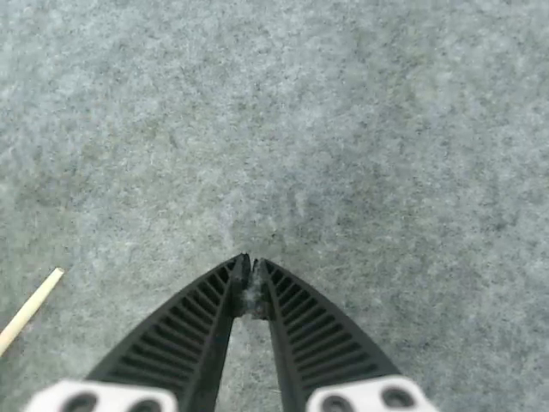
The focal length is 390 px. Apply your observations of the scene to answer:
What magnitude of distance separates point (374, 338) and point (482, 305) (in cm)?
4.3

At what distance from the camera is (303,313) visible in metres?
0.106

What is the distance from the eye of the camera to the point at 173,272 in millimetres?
166

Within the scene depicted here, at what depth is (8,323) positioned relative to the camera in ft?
0.561

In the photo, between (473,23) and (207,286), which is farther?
(473,23)

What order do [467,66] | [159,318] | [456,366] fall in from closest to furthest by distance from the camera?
[159,318], [456,366], [467,66]

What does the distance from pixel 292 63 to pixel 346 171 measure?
0.057 m

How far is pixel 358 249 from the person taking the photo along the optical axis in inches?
6.26

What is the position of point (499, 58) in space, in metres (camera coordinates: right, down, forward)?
(0.094, -0.064, 0.167)

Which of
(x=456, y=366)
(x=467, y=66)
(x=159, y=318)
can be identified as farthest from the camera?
(x=467, y=66)

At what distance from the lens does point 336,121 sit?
0.171 meters

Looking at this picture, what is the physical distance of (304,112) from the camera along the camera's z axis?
0.174 m

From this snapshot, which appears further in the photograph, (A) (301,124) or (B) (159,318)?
(A) (301,124)

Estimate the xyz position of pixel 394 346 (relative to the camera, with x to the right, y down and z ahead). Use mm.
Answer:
(43, 54, 150)

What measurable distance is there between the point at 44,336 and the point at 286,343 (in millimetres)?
129

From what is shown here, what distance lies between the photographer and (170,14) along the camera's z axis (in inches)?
7.60

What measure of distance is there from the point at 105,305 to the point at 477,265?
15.5cm

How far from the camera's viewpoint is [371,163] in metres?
0.165

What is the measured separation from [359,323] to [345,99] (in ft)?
0.314

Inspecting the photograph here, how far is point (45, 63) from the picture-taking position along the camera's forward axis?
0.197 metres

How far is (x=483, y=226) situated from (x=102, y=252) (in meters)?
0.162

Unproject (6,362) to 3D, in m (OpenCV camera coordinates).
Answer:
(-0.121, 0.068, 0.168)

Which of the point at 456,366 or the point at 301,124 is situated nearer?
the point at 456,366
